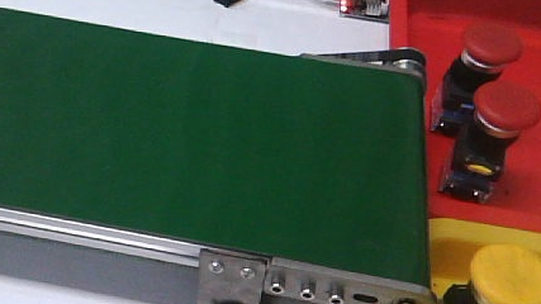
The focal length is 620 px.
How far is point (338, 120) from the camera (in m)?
0.36
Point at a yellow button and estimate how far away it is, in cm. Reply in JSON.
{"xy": [512, 280], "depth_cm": 28.7}
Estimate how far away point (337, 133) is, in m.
0.35
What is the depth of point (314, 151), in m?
0.34
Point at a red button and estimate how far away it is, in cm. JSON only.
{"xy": [490, 43], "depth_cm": 39.5}
